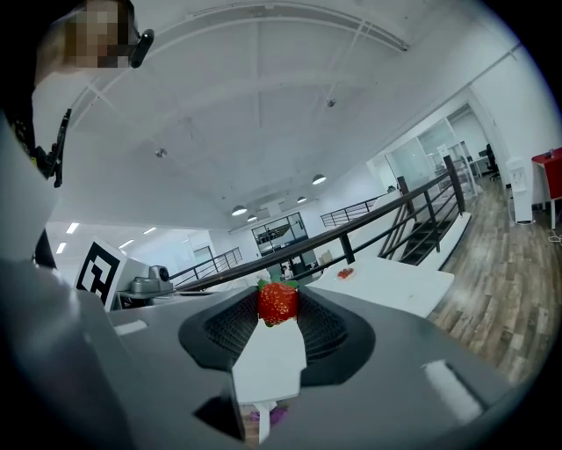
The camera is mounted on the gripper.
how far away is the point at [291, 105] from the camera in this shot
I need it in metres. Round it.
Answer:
That's 2.4 m.
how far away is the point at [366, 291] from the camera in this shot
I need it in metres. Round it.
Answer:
That's 0.5 m.
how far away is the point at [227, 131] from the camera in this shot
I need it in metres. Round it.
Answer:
That's 2.5 m.
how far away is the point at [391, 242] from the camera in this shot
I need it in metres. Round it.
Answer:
That's 2.7 m.
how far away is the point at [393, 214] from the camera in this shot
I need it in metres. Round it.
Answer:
That's 2.8 m.
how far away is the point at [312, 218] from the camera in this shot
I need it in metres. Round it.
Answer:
That's 8.0 m.
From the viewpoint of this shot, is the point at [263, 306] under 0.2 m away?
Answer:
yes
